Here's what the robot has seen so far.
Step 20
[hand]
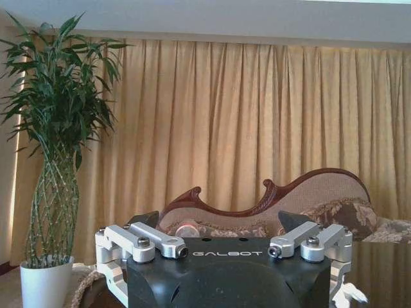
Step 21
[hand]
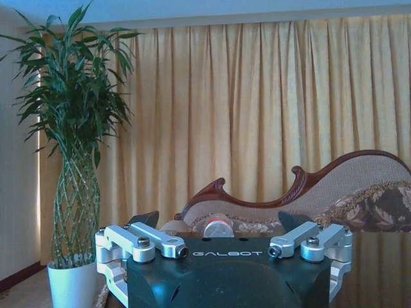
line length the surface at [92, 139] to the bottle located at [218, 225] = 1.5 meters
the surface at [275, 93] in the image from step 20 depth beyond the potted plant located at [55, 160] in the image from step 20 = 0.8 meters
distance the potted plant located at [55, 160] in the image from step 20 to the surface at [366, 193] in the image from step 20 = 2.4 meters
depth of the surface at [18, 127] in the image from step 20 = 2.5 meters
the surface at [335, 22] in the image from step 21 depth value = 2.4 meters
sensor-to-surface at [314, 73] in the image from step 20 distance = 2.6 meters
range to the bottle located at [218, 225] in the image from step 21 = 0.5 meters
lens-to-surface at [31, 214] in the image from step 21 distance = 2.4 meters
